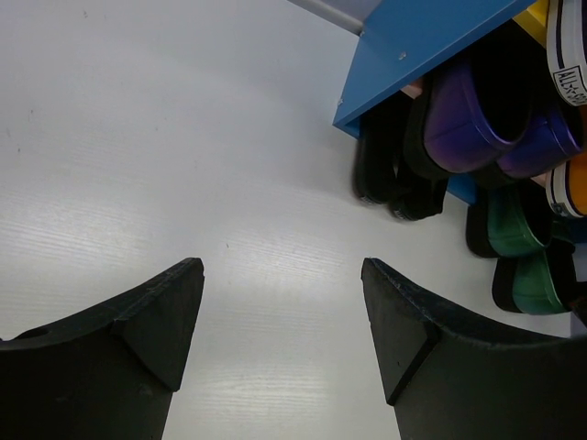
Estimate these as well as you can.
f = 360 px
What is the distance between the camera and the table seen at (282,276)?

46 centimeters

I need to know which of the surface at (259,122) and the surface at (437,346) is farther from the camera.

the surface at (259,122)

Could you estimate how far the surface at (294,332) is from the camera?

46 centimeters

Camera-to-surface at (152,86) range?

41 centimeters

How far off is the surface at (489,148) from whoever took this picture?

32 centimeters

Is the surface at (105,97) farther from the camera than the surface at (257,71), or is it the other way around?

the surface at (257,71)

